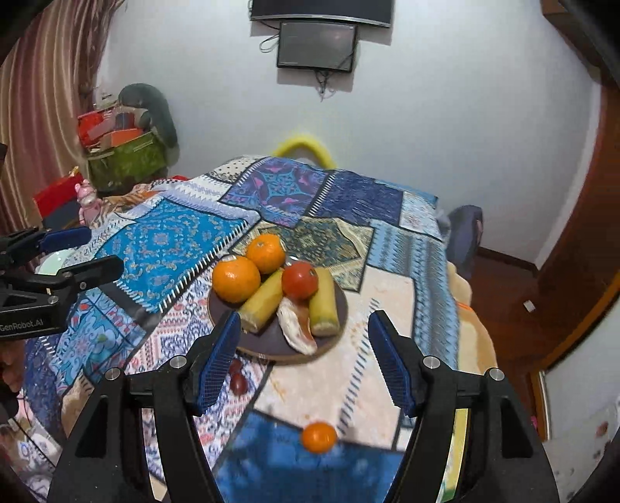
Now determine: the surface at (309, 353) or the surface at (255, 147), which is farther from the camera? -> The surface at (255, 147).
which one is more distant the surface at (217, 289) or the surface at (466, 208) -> The surface at (466, 208).
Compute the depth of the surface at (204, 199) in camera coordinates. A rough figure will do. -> 21 inches.
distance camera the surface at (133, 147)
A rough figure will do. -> 43 inches.
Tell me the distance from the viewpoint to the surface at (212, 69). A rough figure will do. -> 40 inches.
